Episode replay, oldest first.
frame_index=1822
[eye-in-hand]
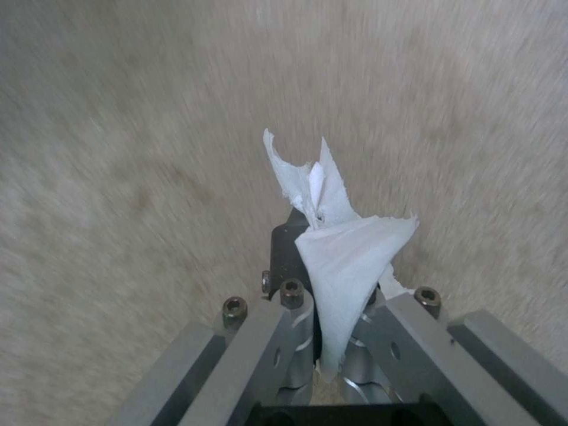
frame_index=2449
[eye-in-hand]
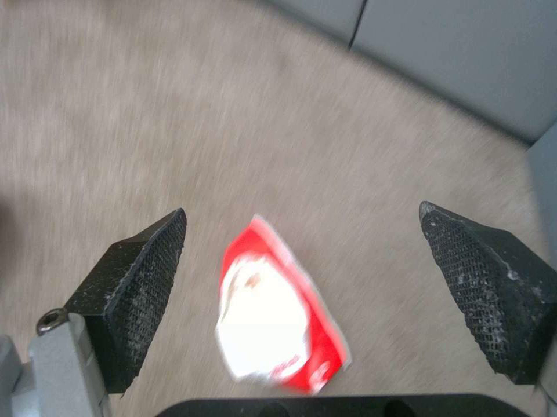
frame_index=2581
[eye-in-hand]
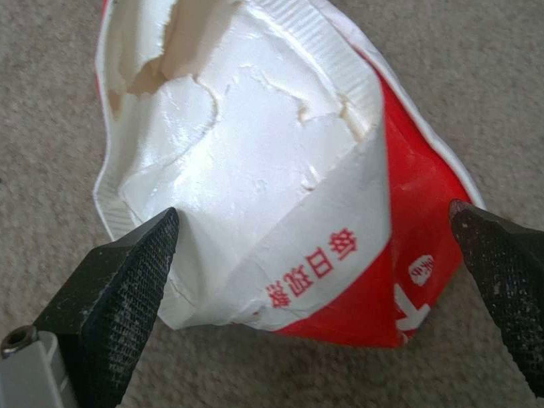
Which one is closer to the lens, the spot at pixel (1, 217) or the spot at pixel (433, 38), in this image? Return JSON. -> {"value": "spot at pixel (1, 217)"}
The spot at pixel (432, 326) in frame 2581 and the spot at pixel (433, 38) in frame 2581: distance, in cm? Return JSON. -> {"value_cm": 10.8}
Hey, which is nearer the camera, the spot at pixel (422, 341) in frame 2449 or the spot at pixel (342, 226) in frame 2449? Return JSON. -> {"value": "spot at pixel (422, 341) in frame 2449"}
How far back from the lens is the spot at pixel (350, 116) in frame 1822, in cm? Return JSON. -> {"value_cm": 24.2}
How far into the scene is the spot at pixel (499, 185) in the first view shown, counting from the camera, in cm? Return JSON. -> {"value_cm": 23.9}
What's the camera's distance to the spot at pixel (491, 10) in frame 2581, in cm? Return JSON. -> {"value_cm": 17.0}
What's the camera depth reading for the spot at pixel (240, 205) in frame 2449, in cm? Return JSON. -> {"value_cm": 38.7}
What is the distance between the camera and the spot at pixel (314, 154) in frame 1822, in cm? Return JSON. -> {"value_cm": 23.6}
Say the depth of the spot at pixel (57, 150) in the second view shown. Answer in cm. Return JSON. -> {"value_cm": 36.6}
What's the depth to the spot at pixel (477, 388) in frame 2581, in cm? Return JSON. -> {"value_cm": 13.6}
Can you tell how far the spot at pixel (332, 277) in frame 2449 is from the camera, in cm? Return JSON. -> {"value_cm": 36.4}
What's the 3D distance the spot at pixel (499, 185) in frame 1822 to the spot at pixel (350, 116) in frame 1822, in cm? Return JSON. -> {"value_cm": 13.2}
